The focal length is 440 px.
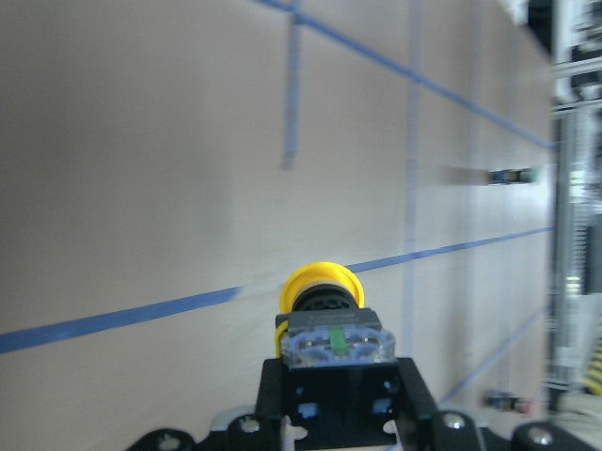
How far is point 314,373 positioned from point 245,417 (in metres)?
0.029

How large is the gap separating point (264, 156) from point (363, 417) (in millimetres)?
329

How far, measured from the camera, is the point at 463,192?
29.39 inches

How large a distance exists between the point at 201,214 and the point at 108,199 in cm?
8.5

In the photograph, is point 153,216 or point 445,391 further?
point 445,391

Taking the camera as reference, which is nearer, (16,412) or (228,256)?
(16,412)

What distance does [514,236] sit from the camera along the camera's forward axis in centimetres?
101.5

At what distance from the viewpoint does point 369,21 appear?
0.525m

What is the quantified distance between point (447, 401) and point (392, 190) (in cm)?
39.8

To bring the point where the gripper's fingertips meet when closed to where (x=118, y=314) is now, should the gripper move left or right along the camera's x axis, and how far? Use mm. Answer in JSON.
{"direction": "left", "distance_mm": 139}

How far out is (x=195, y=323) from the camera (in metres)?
0.355

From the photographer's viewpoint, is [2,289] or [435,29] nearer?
[2,289]

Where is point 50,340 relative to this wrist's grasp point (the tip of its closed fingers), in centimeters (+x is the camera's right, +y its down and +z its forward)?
(-16.3, 1.0, 9.6)

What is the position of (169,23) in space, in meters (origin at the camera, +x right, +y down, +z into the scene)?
(-0.104, -0.155, 0.335)

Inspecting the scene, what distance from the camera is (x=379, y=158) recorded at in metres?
0.564

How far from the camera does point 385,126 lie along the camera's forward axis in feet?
1.858

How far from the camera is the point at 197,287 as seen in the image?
1.173ft

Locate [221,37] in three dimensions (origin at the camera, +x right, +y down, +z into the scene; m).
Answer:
(-0.074, -0.166, 0.383)

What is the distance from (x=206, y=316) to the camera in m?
0.366

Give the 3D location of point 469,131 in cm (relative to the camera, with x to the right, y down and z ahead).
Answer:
(28.4, -16.2, 75.1)

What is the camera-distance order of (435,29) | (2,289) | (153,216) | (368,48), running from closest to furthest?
1. (2,289)
2. (153,216)
3. (368,48)
4. (435,29)

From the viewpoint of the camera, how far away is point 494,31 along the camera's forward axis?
32.67 inches

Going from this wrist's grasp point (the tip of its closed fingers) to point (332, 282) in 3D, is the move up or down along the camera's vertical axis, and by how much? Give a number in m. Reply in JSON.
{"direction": "up", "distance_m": 0.030}

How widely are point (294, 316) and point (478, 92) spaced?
0.735 metres

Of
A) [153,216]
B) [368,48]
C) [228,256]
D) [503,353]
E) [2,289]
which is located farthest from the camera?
[503,353]

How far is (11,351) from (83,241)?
0.238ft

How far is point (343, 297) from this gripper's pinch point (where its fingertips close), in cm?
4.6
